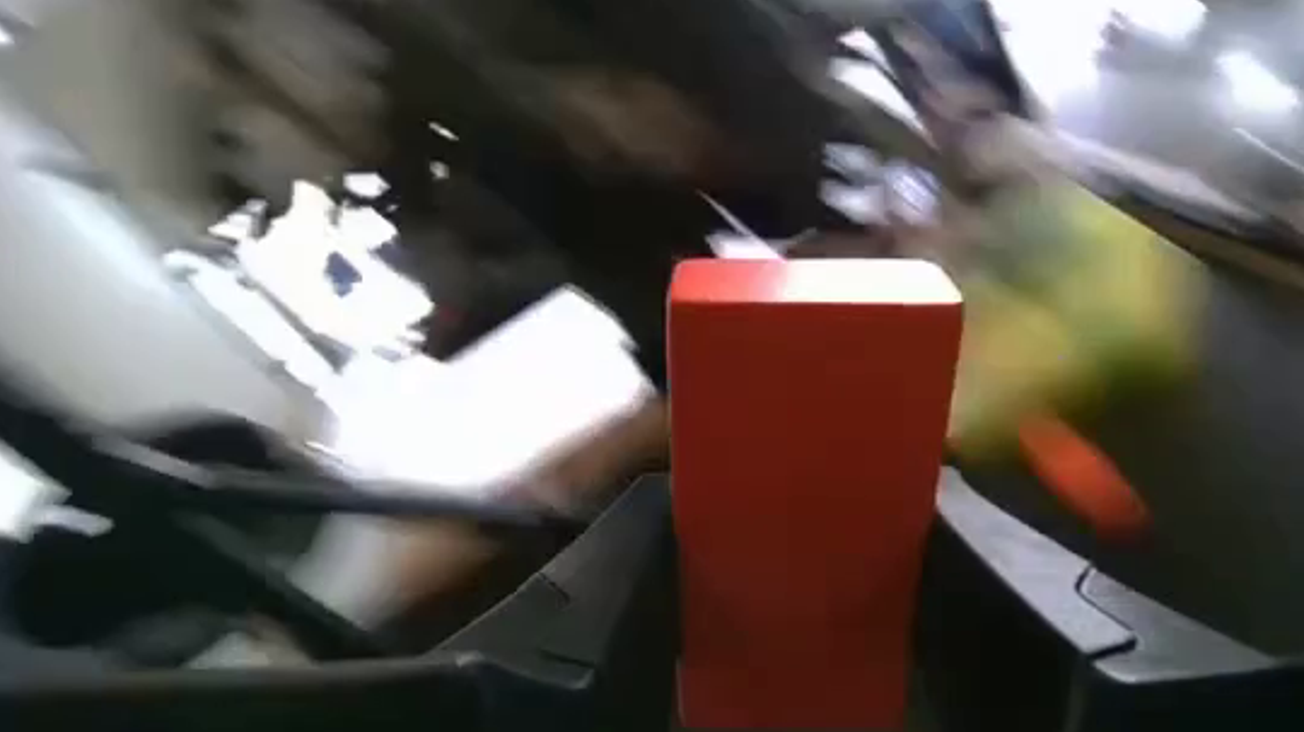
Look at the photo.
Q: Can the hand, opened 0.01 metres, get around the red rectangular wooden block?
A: No
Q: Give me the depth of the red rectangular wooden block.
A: 0.089 metres from the camera.
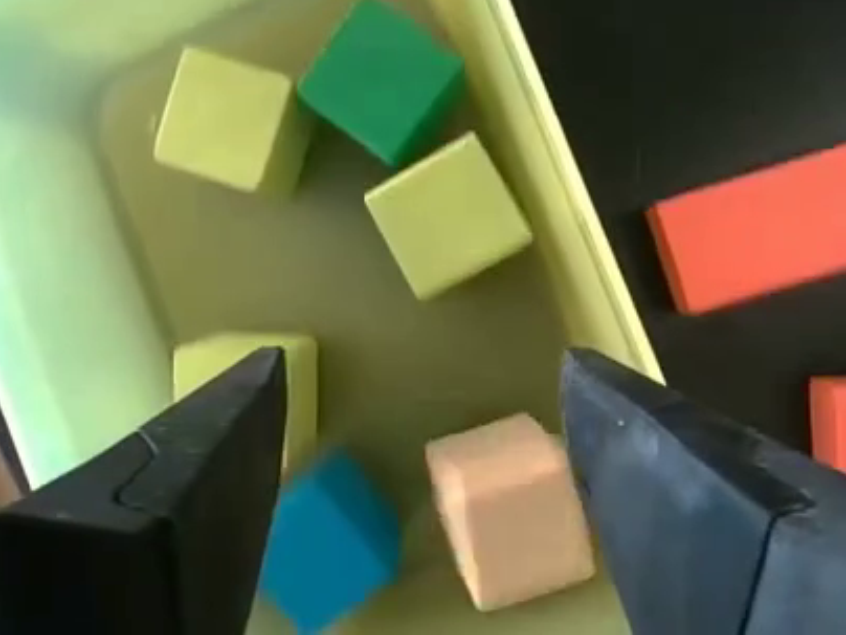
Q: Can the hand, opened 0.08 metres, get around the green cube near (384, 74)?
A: Yes
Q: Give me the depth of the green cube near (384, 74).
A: 0.156 metres from the camera.
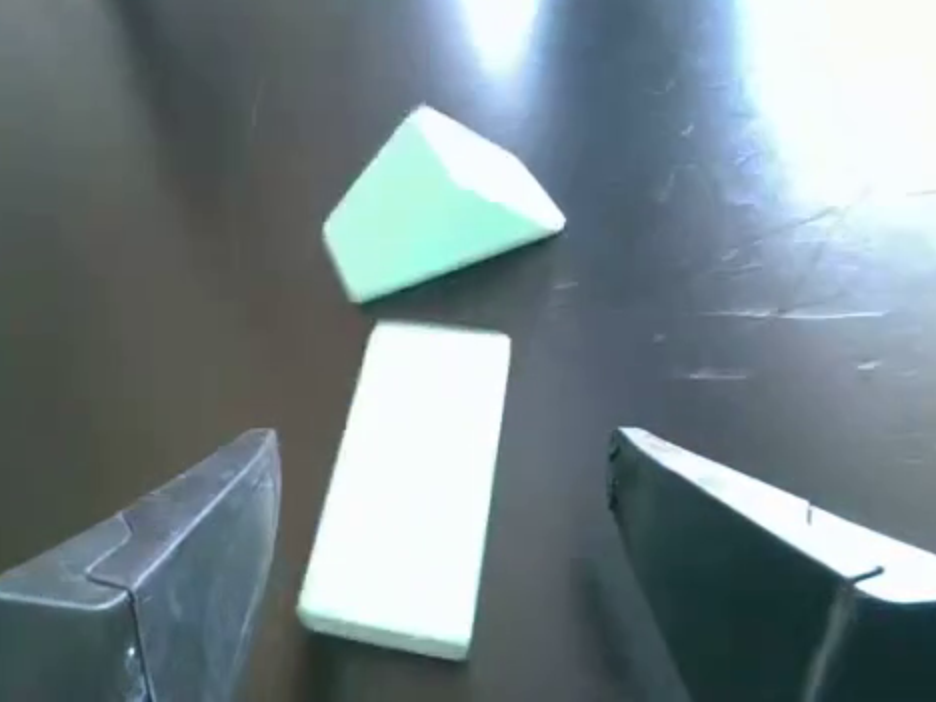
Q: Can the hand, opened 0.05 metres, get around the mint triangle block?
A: Yes
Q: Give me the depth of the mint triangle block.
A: 0.156 metres from the camera.
